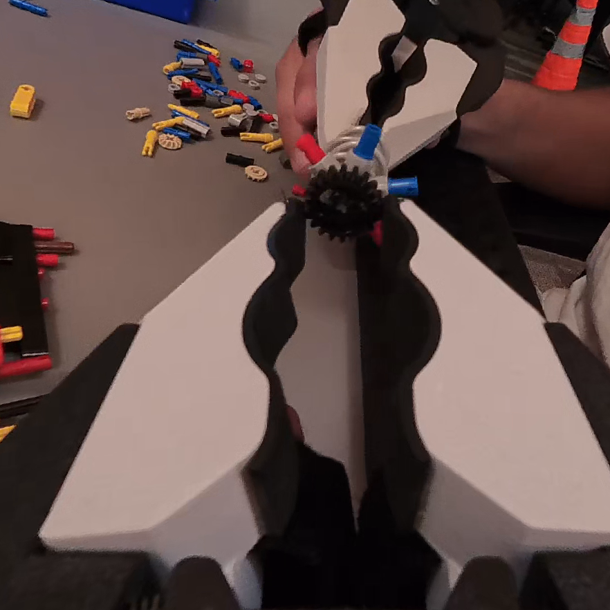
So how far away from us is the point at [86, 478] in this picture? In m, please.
About 0.074m from the camera.
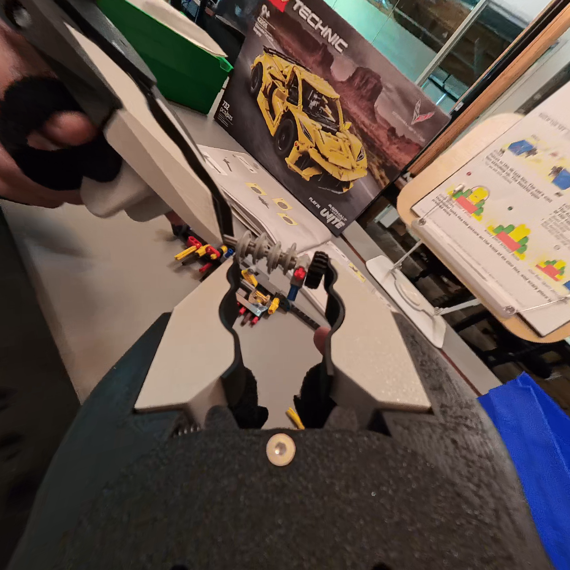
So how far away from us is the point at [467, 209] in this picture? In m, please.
About 0.410m from the camera.
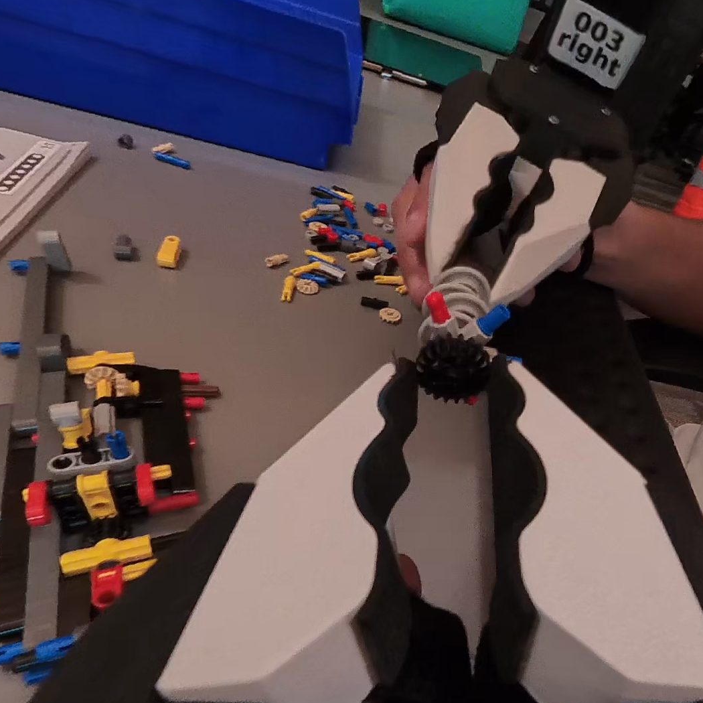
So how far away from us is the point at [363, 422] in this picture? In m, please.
About 0.110m from the camera.
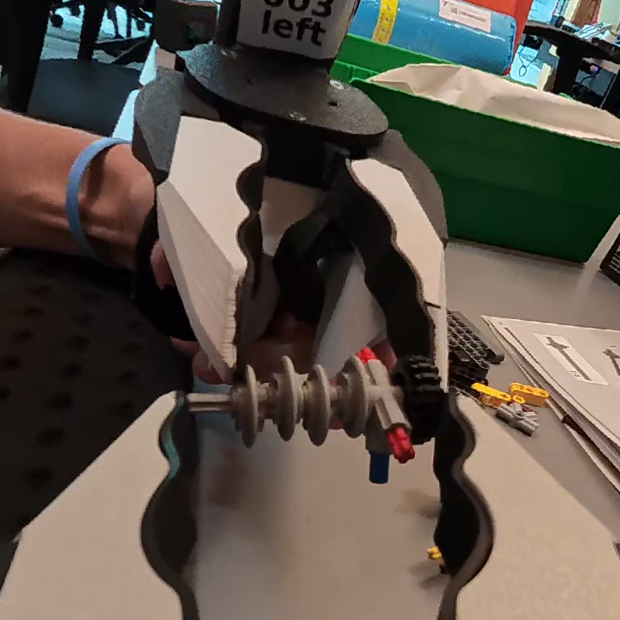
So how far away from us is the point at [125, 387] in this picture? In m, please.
About 0.265m from the camera.
